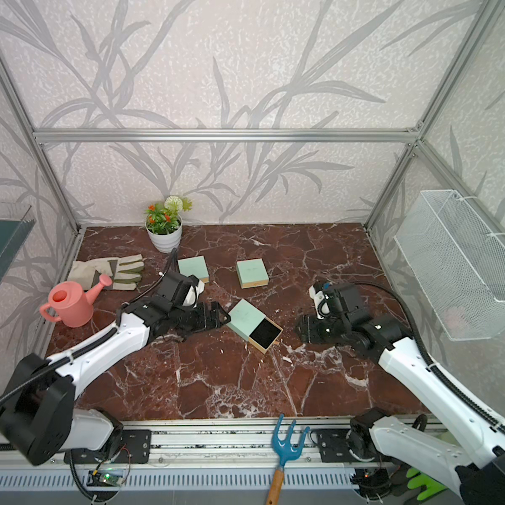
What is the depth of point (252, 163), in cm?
107.0
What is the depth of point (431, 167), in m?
0.91
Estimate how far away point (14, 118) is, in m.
0.90
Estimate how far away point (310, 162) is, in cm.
106.3
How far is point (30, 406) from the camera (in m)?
0.46
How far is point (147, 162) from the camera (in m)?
1.06
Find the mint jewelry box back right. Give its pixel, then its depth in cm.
(252, 273), 105.5 cm
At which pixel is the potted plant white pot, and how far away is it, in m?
(170, 242), 1.100 m
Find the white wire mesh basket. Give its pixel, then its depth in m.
(477, 285), 0.634 m
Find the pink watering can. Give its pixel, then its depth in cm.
(68, 303), 87.9 cm
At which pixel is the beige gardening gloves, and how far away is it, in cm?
(125, 272), 108.4 cm
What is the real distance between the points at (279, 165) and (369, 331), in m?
0.69
